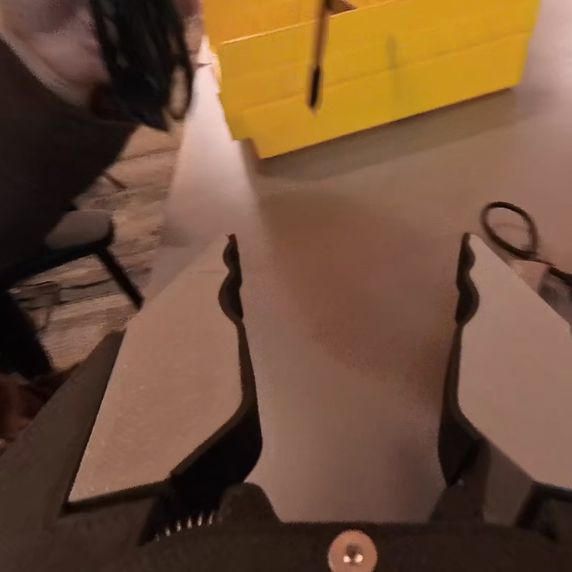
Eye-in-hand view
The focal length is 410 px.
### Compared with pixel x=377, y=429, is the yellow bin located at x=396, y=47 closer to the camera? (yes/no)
No

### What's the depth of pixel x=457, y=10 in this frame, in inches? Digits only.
12

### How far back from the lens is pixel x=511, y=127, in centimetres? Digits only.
33

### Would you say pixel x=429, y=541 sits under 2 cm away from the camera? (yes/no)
No

